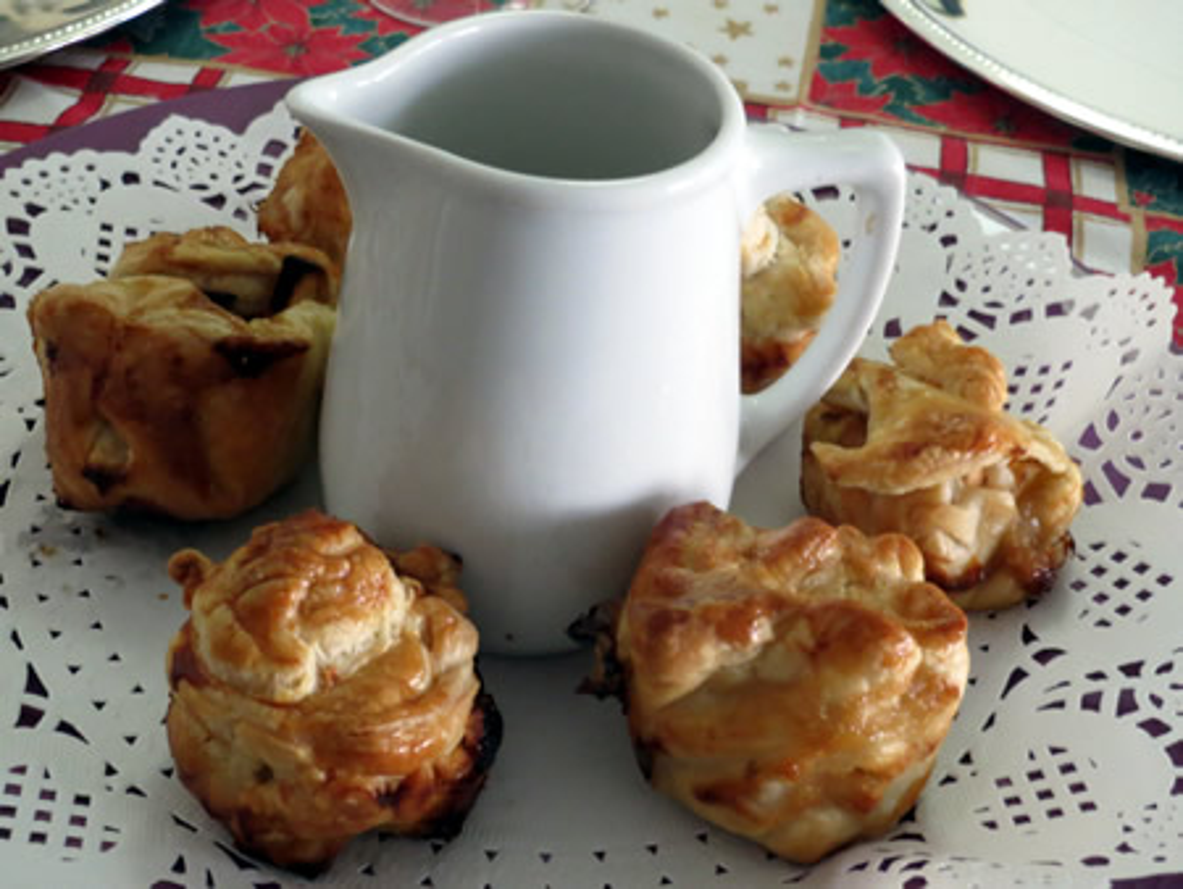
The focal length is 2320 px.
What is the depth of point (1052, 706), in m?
0.432
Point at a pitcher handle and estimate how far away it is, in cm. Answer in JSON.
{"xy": [853, 277], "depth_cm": 43.1}
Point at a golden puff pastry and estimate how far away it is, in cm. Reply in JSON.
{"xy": [787, 677], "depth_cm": 38.8}
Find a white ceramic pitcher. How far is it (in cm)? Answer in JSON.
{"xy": [558, 298], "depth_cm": 38.5}
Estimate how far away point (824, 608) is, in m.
0.389
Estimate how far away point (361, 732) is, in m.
0.374
